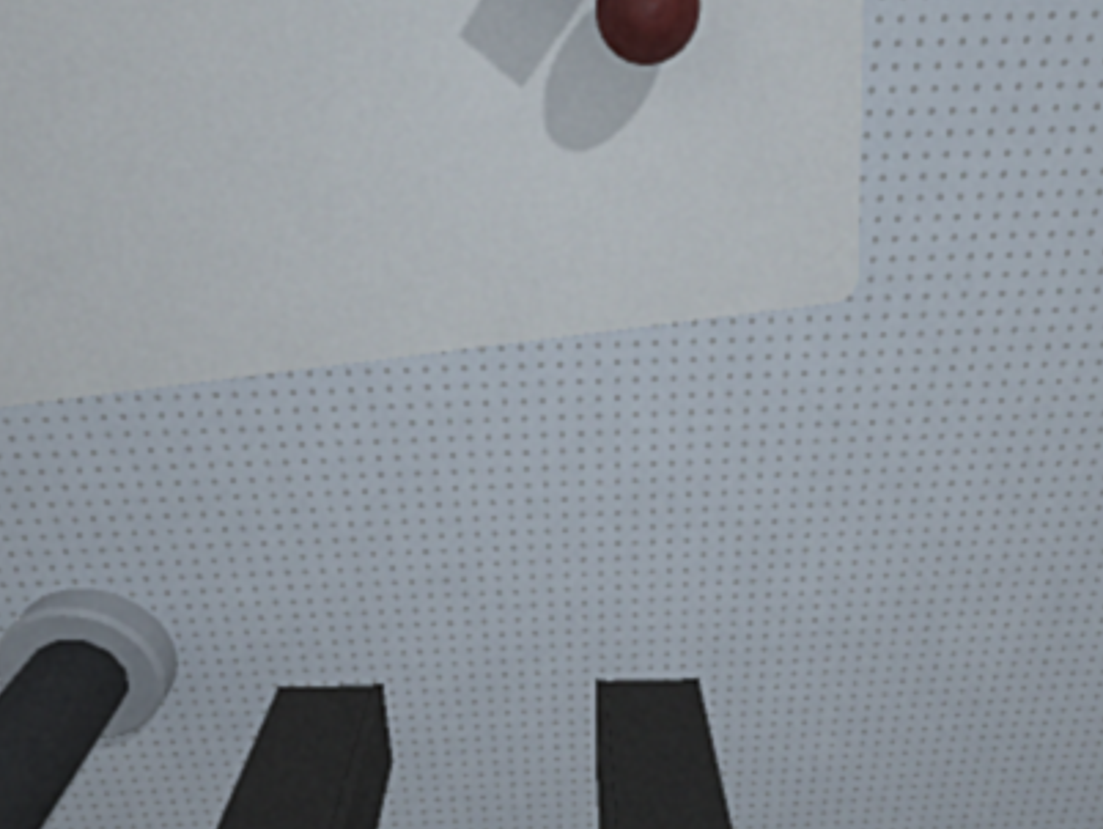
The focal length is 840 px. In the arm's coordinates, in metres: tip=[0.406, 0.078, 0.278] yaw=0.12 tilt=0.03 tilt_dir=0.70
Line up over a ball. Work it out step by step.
Ball: pixel (648, 6)
Spot straight below the gripper: (523, 246)
Error right in the image ≈ 0.051 m
Error up in the image ≈ 0.100 m
Image right, in the arm's axes = (cos(yaw), sin(yaw)) = (cos(0.12), sin(0.12)) = (0.993, 0.120)
Image up, in the arm's axes = (-sin(yaw), cos(yaw)) = (-0.120, 0.993)
Move = error right * image right + error up * image up = 0.051 * (0.993, 0.120) + 0.100 * (-0.120, 0.993) = (0.039, 0.105) m
New position = tip + move = (0.406, 0.078) + (0.039, 0.105) = (0.445, 0.183) m
Distance to move = sqrt(0.039^2 + 0.105^2) = 0.112 m
Lined up already (within 0.02 m)? 0.112 >= 0.02, so no
